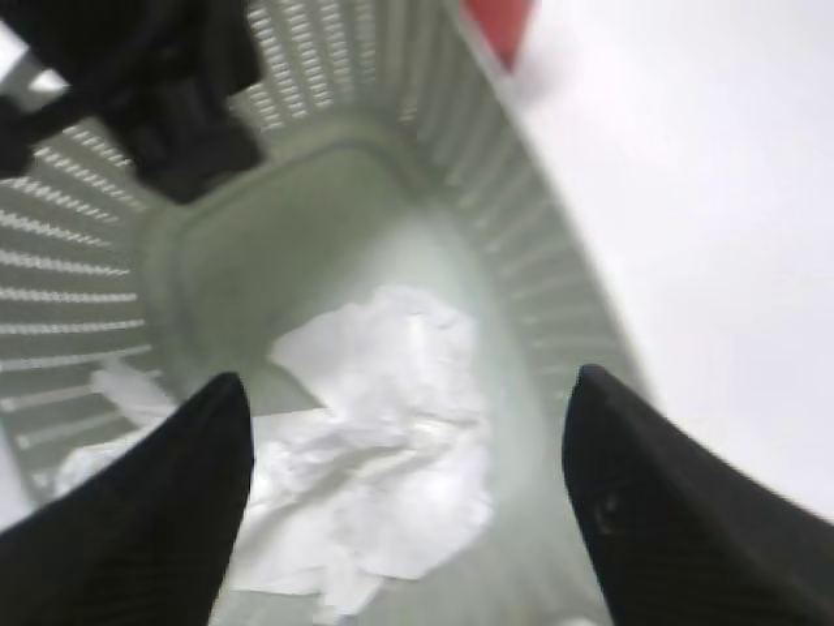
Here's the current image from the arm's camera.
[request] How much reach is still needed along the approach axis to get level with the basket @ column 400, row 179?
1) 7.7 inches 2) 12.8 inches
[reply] 1) 7.7 inches
